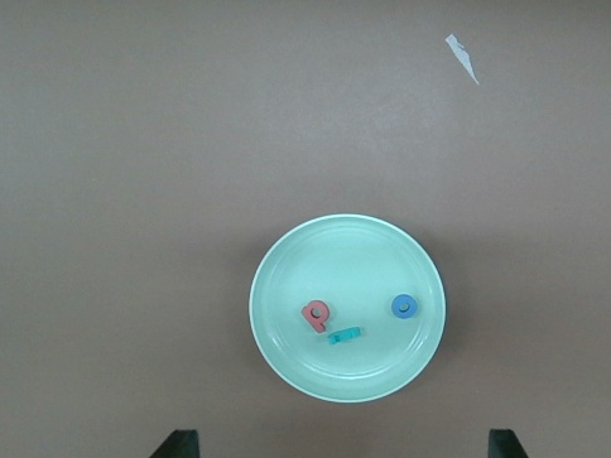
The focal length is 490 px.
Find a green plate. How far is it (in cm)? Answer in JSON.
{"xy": [349, 261], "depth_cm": 50.7}
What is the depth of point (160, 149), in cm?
49.4
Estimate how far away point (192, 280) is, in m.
0.517
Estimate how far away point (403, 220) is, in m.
0.506
